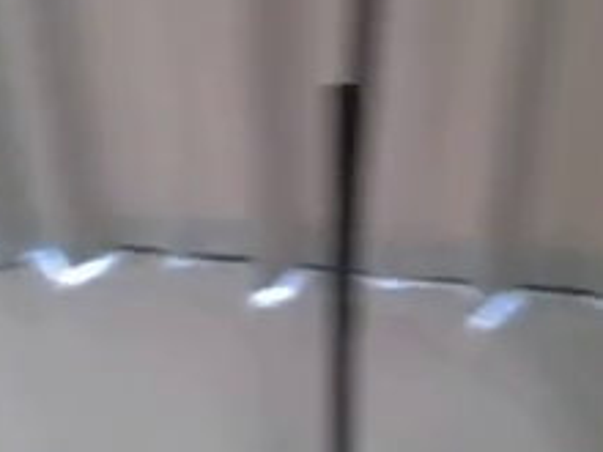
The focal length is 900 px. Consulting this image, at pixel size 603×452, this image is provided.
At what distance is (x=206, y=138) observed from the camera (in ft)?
5.378

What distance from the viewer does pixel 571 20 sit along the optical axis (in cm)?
144.3

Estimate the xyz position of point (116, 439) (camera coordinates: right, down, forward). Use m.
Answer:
(-0.299, 0.345, 1.420)

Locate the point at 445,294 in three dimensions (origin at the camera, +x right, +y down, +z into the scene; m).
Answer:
(0.271, 0.131, 1.724)

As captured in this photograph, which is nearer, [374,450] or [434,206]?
[374,450]

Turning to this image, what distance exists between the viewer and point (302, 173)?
1687mm

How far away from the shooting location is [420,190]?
1.668 meters

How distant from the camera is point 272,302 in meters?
1.712

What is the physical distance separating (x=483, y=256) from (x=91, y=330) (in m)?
0.739

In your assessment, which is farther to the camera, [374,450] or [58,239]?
[58,239]

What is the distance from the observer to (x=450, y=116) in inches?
61.79

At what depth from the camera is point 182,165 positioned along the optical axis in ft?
5.574

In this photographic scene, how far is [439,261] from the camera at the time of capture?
1753 mm

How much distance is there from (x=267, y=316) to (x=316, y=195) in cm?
24.6

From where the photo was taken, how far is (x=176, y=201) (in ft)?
5.769

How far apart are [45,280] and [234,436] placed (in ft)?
1.869

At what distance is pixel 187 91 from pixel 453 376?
683 mm

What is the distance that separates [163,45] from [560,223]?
2.596 feet

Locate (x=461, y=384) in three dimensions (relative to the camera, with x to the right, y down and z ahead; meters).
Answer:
(0.267, 0.268, 1.525)

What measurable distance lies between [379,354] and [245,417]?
0.274 m
